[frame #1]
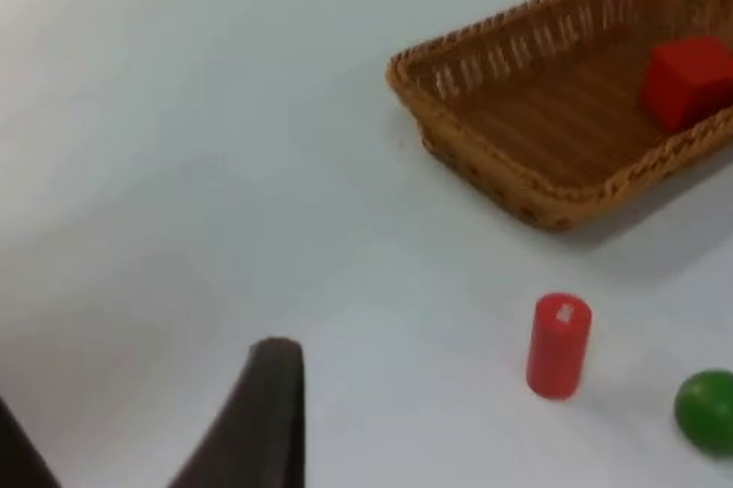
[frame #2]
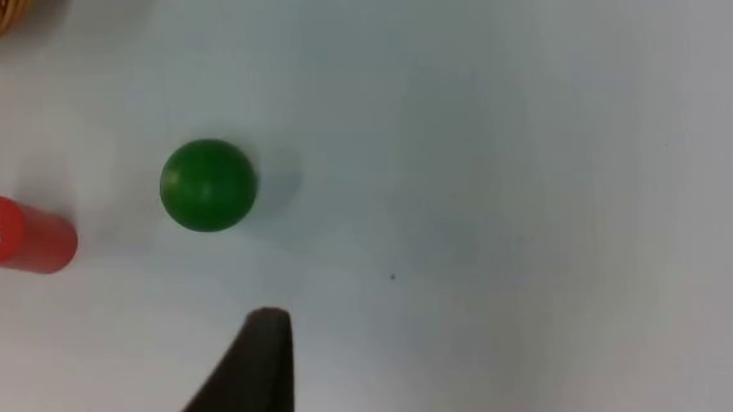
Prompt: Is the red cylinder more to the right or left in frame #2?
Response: left

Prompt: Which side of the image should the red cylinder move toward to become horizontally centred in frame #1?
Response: left

